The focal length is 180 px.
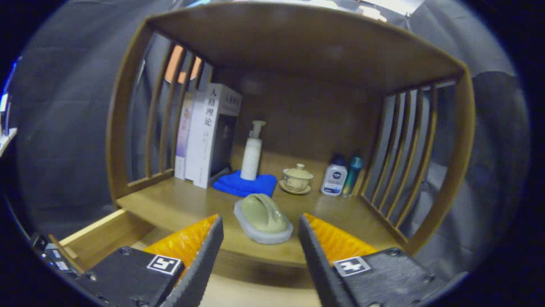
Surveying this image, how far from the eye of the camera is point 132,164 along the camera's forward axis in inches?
34.94

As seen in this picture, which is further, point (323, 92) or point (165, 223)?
point (323, 92)

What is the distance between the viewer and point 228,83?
51.2cm

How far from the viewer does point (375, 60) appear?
10.31 inches

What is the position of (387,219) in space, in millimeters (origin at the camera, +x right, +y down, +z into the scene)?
(259, 173, 316)

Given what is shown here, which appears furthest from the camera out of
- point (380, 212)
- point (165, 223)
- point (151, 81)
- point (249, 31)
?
point (151, 81)

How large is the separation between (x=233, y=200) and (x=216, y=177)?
104mm

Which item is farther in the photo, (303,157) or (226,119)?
(303,157)

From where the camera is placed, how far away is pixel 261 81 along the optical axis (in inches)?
19.77

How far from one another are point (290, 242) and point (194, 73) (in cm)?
49.9

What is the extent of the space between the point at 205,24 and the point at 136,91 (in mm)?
906

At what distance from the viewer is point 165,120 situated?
13.32 inches

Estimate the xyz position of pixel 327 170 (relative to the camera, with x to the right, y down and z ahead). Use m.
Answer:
(0.156, 0.055, 0.499)

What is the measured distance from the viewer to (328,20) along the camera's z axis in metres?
0.182

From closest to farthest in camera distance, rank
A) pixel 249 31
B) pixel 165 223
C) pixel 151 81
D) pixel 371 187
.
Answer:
pixel 165 223
pixel 249 31
pixel 371 187
pixel 151 81

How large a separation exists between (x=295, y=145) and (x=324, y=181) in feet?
0.478

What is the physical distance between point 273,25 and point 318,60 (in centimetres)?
15.3

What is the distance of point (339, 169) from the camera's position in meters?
0.477

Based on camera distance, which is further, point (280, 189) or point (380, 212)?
point (280, 189)

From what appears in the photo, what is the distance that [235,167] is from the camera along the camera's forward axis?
1.812 feet

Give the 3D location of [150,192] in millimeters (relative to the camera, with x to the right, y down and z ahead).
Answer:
(-246, 94, 297)

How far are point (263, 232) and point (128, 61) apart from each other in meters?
0.373

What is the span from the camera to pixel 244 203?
0.286 meters
